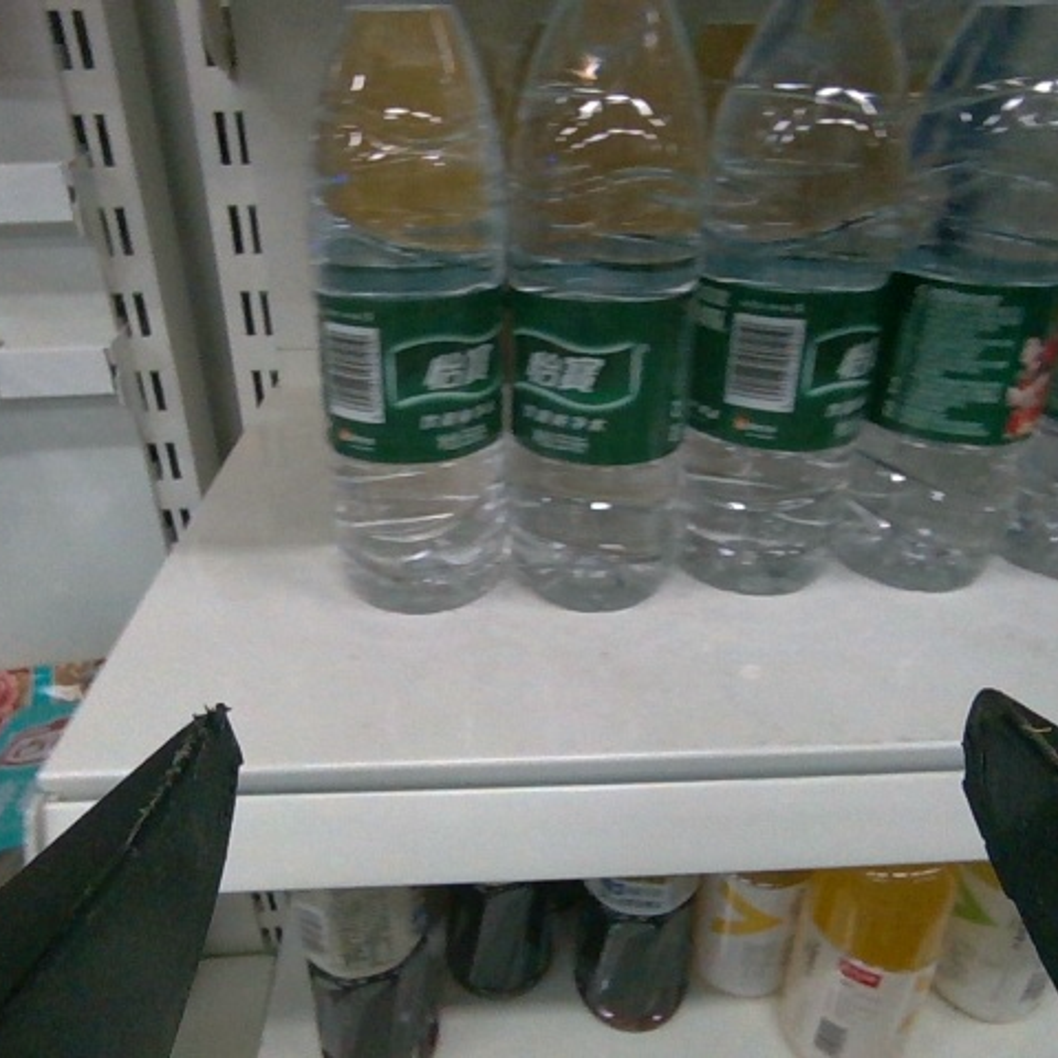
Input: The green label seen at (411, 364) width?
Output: 5.7cm
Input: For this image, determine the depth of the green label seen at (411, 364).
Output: 27.5cm
